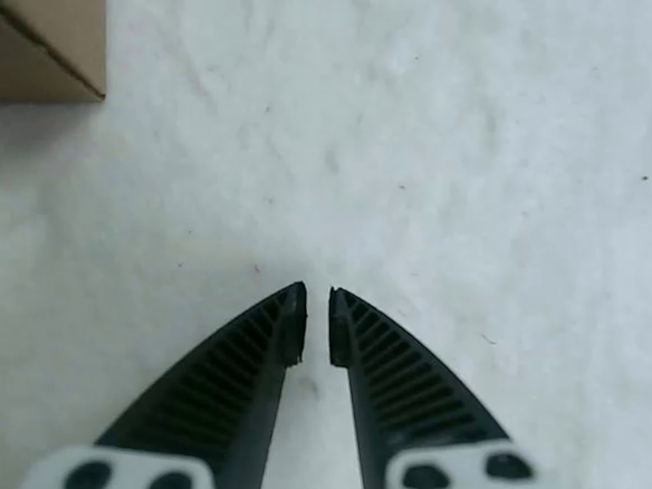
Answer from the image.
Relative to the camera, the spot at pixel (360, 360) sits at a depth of 4 inches.
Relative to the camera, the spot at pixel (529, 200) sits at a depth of 7 inches.
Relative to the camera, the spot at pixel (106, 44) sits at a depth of 7 inches.
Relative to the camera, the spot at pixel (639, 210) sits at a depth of 8 inches.
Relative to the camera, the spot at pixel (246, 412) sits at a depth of 4 inches.
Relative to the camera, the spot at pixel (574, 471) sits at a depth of 7 inches.
